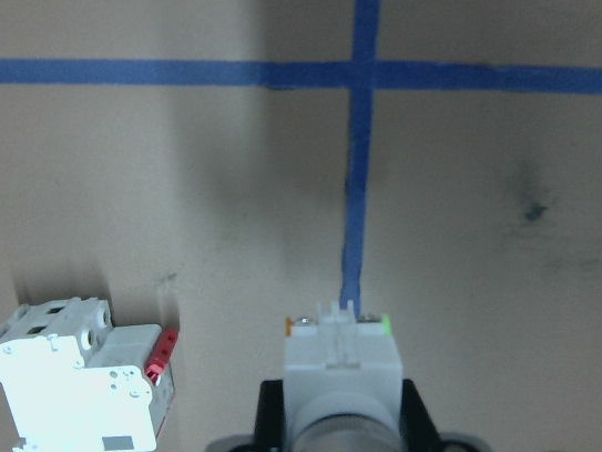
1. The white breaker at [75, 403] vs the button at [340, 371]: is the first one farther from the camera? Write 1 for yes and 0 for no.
1
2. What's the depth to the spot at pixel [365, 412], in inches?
5 inches, roughly.
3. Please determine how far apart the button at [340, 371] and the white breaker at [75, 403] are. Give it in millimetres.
Approximately 144 millimetres.
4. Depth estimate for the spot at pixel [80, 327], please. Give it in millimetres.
I'd estimate 226 millimetres.
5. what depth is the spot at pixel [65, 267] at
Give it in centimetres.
Around 25 centimetres.
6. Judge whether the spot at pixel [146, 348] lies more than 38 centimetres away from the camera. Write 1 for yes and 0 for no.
0
